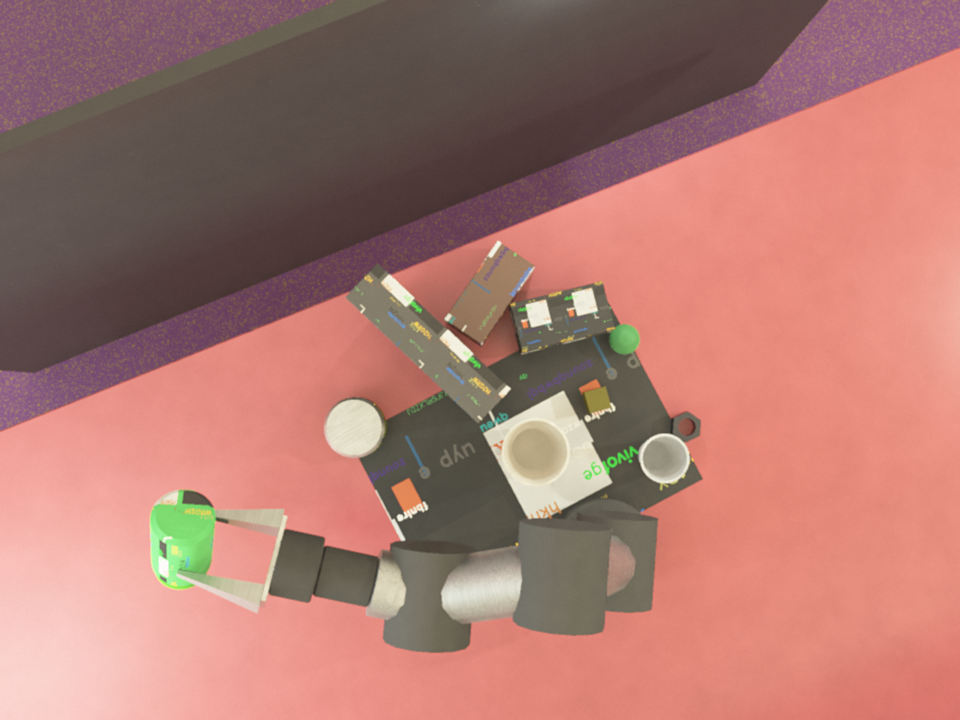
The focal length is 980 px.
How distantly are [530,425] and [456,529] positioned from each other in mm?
187

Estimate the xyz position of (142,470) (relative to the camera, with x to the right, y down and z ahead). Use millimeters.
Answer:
(-482, 158, 1401)

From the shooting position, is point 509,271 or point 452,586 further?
point 509,271

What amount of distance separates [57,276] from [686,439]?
3.337ft

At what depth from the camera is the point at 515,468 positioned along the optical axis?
1.35 m

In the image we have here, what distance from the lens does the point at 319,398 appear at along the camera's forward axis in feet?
4.61

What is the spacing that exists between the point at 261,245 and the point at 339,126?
557 millimetres

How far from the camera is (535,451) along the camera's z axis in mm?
1398

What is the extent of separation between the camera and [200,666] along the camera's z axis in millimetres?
1389

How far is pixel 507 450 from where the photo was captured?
134.4 centimetres

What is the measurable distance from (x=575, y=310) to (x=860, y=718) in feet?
2.31

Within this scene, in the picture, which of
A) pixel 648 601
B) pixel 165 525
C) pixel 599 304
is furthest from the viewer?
pixel 599 304

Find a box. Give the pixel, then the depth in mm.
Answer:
(489, 293), 1343 mm

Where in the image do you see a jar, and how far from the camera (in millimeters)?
[181, 536], 1083 millimeters

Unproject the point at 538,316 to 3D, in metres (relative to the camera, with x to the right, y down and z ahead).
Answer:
(0.080, -0.059, 1.337)

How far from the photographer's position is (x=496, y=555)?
1.14m

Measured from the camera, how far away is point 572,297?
133.8 centimetres

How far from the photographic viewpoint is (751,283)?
141.2 cm

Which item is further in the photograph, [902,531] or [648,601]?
[902,531]
